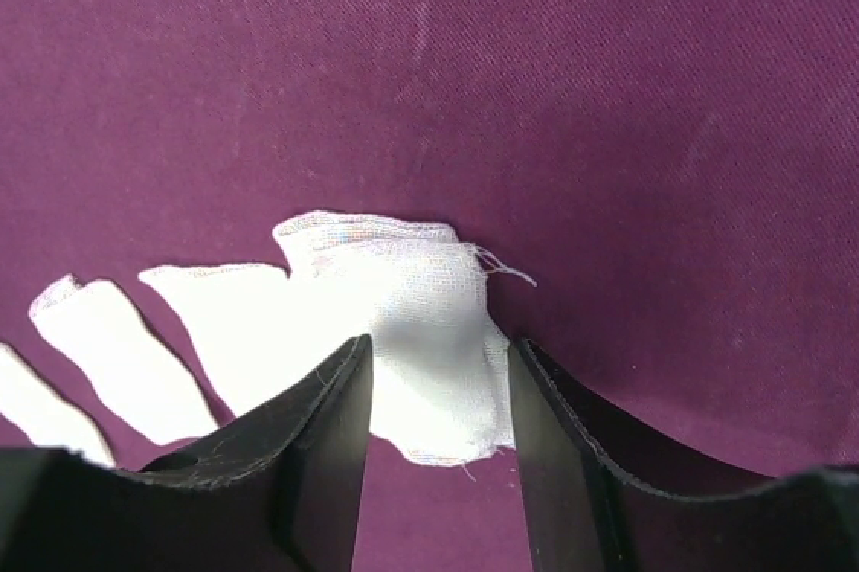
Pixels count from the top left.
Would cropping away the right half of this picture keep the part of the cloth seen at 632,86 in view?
no
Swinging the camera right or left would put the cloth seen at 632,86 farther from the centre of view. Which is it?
left
